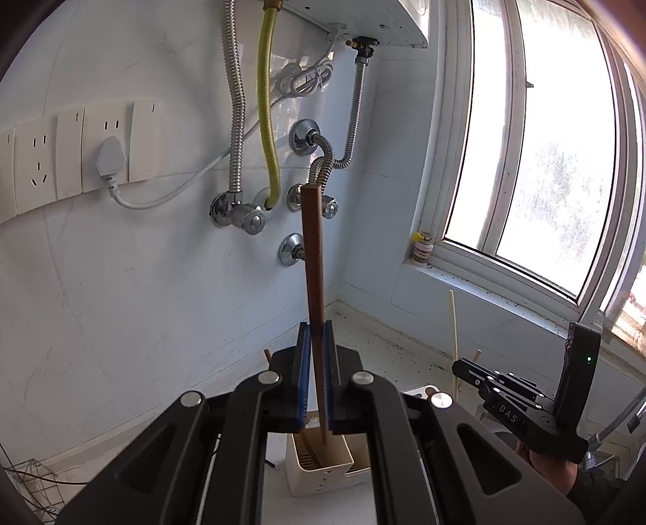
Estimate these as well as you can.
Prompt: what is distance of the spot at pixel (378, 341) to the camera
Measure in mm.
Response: 630 millimeters.

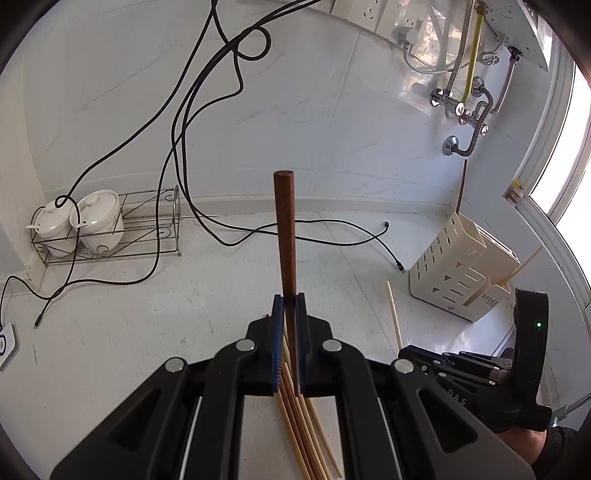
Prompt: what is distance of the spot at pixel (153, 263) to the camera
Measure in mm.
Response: 321 millimeters.

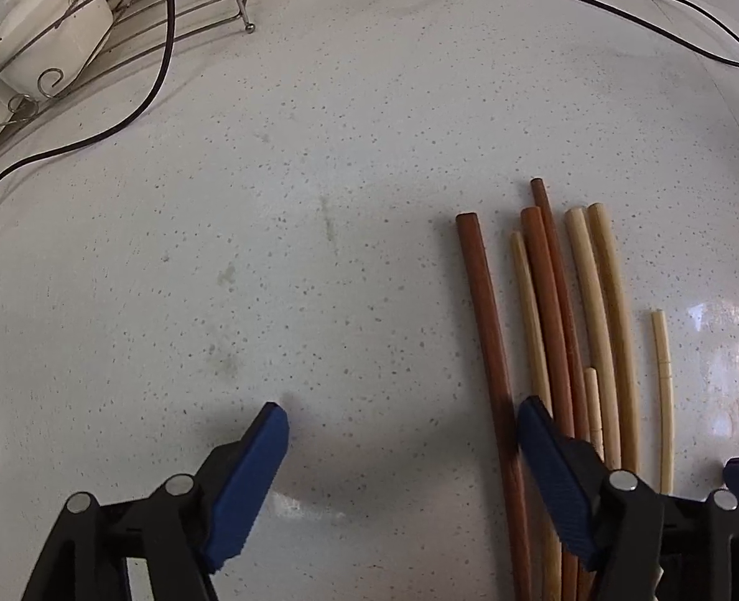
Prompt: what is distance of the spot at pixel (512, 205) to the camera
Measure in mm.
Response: 134 millimeters.

